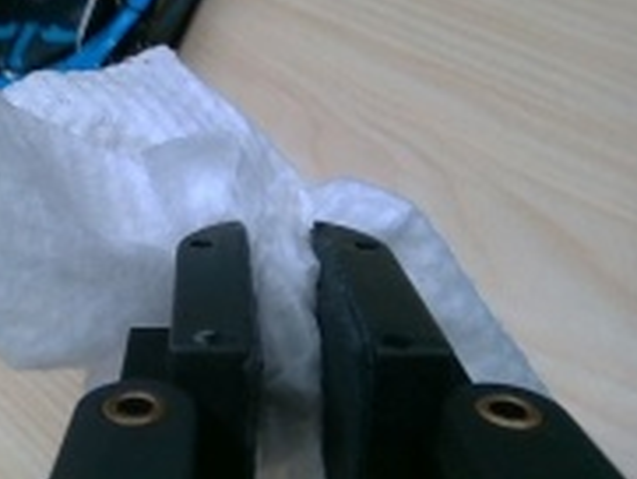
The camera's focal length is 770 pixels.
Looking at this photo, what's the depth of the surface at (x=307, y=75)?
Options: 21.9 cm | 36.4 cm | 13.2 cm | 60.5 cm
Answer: 21.9 cm
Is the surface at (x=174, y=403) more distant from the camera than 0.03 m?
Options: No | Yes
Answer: Yes
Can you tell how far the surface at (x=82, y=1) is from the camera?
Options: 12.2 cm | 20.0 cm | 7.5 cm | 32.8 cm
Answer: 20.0 cm
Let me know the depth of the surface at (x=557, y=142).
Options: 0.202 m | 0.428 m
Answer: 0.202 m
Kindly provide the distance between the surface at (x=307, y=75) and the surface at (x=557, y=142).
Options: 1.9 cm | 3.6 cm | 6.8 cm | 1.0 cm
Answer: 6.8 cm
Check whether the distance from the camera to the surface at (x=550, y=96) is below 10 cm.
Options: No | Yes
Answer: No
